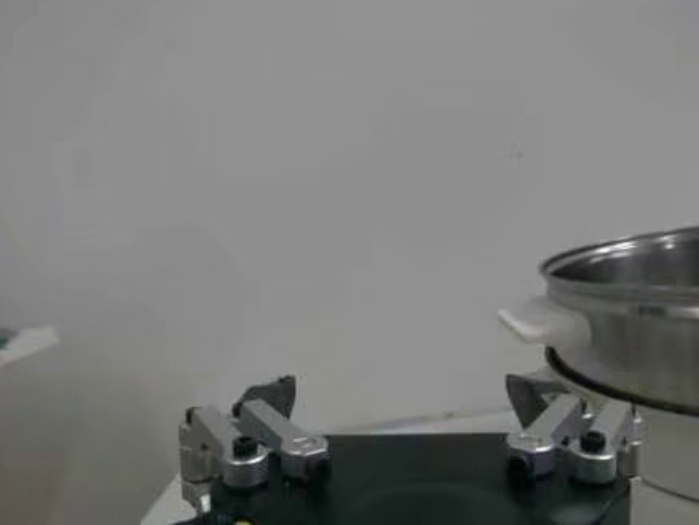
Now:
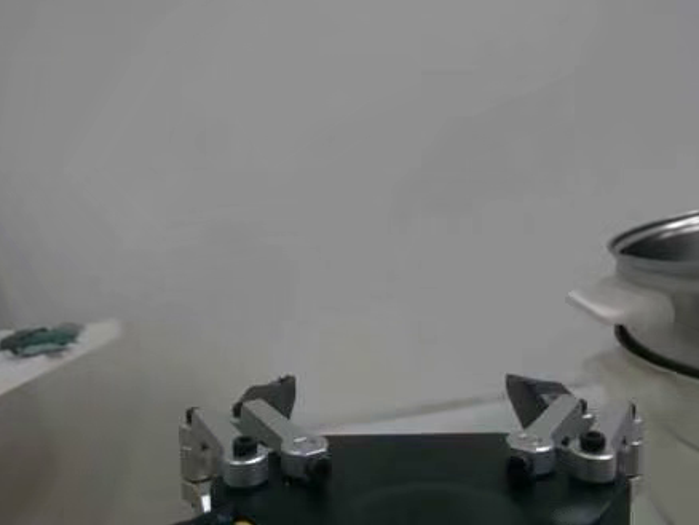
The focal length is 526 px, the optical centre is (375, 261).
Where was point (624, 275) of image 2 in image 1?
[552, 296]
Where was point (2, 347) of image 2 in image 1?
out of view
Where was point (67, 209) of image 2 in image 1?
[9, 211]
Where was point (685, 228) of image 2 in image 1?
[615, 254]
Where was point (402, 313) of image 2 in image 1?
[350, 328]
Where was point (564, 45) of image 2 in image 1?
[514, 71]
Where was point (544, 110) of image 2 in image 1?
[495, 133]
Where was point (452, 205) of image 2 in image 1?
[402, 221]
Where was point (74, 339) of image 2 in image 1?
[3, 345]
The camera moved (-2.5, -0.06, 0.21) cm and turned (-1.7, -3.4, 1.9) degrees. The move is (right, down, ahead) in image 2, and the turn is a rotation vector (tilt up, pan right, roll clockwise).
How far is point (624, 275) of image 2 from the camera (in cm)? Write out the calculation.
Same point in image 1: (552, 296)
Lens distortion: small
Without the rotation = (552, 296) rotated by (1.7, 3.4, -1.9) degrees = (588, 274)
Parallax in x = 588 - 624 = -36 px
Pixels from centre = 588 - 375 = 213 px
Depth = (focal length * move right - pixels from centre * move ahead) / parallax = (526 * (-2.5) - 213 * 0.21) / (-36) = (-1315 - 44.73) / (-36) = -1359.73 / (-36) = 37.8 cm
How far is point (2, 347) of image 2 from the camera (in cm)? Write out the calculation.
Same point in image 1: out of view, so can't triangulate
Depth ~ 53.1 cm
